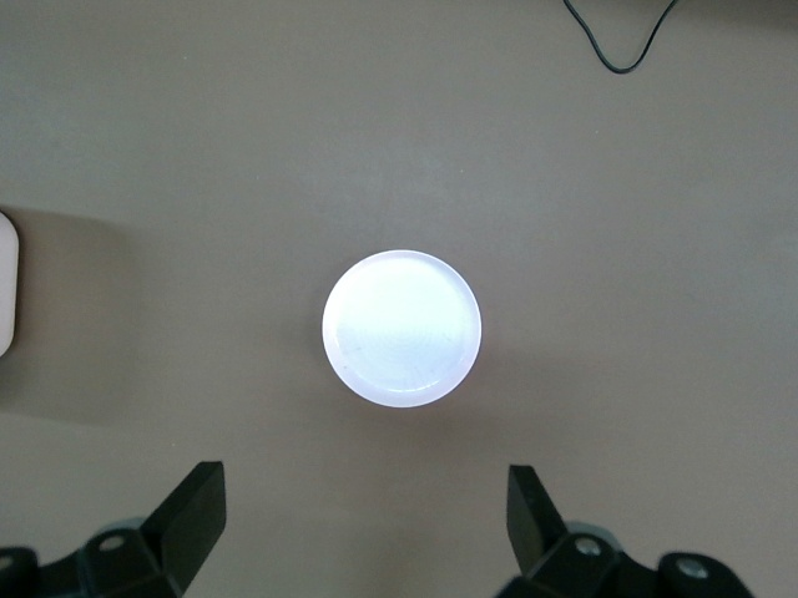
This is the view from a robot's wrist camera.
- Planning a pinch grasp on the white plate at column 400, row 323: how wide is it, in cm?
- roughly 18.6 centimeters
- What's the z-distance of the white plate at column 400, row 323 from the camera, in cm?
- roughly 57.7 centimeters
